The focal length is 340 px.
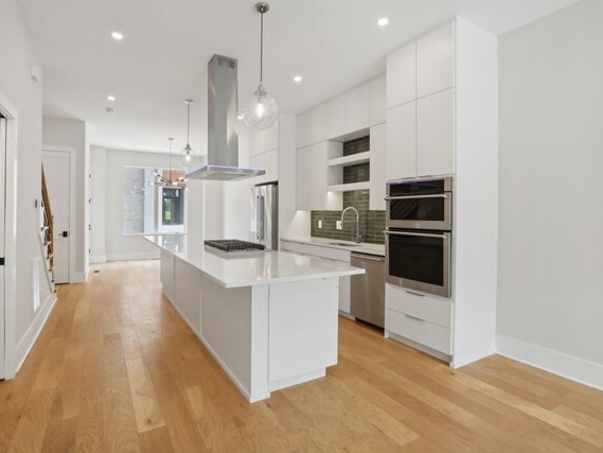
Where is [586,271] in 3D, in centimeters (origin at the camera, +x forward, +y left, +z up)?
(254, -211, -33)

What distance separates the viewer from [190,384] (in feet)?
7.92

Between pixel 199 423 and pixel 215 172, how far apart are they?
7.35 ft

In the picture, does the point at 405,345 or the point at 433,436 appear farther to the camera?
the point at 405,345

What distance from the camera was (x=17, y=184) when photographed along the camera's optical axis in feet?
8.92

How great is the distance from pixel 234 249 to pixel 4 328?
1798 mm

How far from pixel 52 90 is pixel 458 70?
487 cm

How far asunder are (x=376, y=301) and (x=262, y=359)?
5.60ft

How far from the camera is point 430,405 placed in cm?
221

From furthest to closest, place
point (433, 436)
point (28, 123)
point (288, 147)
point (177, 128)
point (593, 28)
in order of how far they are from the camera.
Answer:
point (177, 128), point (288, 147), point (28, 123), point (593, 28), point (433, 436)

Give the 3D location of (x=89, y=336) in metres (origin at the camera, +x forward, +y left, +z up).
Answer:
(3.33, 2.12, -1.10)

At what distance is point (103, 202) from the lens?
26.6 feet

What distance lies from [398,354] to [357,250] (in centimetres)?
116

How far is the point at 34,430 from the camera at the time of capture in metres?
1.87

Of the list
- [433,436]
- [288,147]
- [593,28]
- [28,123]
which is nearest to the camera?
[433,436]

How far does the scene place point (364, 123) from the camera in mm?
4016

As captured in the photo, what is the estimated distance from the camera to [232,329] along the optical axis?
8.14ft

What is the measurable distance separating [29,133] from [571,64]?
463 cm

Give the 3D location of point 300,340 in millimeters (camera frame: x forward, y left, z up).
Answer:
(2418, 9, -813)

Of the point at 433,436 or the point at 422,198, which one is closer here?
the point at 433,436

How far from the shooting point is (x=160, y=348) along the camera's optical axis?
3.06m

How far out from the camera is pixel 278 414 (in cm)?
208

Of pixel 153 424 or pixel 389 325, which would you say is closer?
pixel 153 424
